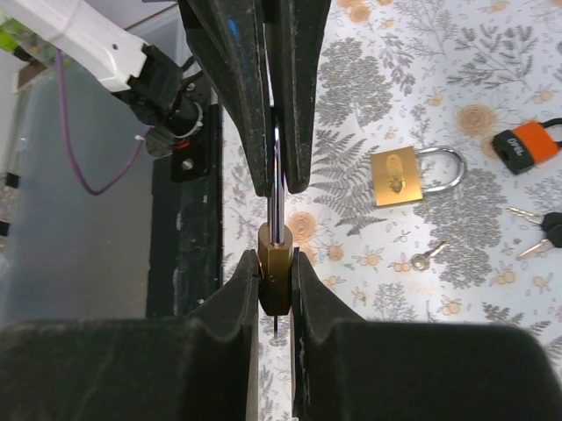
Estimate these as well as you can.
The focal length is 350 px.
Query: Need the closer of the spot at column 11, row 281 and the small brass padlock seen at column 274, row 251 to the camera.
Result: Between the small brass padlock seen at column 274, row 251 and the spot at column 11, row 281, the nearer to the camera turns out to be the small brass padlock seen at column 274, row 251.
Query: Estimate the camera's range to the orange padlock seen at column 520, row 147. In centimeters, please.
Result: Looking through the camera, the orange padlock seen at column 520, row 147 is about 34.1cm away.
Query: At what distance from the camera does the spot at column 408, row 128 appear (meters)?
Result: The spot at column 408, row 128 has a depth from the camera of 0.419m.
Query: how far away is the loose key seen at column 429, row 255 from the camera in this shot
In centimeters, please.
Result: The loose key seen at column 429, row 255 lies at roughly 36.9cm from the camera.
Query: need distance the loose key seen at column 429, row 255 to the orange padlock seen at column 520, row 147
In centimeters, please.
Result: The direct distance between the loose key seen at column 429, row 255 and the orange padlock seen at column 520, row 147 works out to 13.9cm.
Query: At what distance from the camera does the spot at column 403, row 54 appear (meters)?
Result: The camera is separated from the spot at column 403, row 54 by 0.452m.
